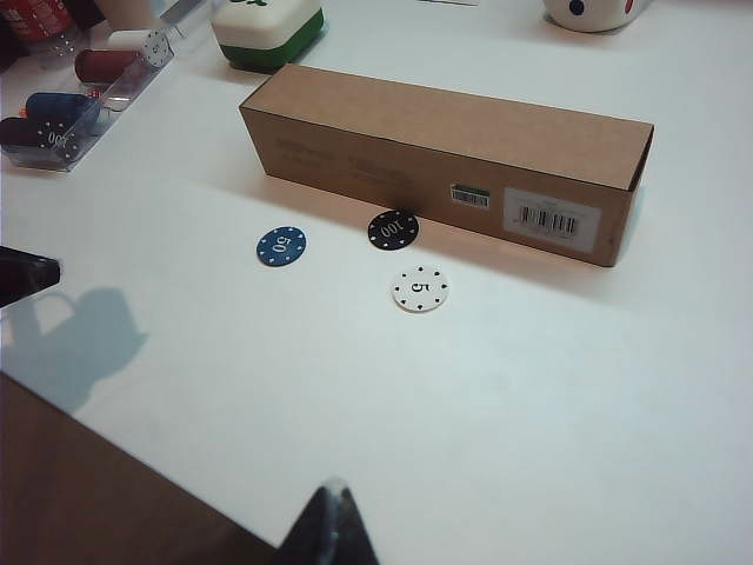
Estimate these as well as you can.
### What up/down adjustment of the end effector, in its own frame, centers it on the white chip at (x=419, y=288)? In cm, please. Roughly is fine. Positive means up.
-11

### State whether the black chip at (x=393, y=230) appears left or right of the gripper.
right

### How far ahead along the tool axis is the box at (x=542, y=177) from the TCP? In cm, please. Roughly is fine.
25

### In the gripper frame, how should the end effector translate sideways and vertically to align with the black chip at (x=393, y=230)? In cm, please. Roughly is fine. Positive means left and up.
[-1, -10]

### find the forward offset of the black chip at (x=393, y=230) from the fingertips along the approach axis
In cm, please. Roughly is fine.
30

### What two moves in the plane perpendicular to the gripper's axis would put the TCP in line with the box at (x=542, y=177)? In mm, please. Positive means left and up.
[-100, -34]

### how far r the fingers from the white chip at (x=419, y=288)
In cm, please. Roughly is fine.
27

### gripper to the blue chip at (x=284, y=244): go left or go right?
left

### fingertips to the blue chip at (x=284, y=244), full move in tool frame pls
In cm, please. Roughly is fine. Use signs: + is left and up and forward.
[7, -11, 30]

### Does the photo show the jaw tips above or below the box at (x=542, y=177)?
below

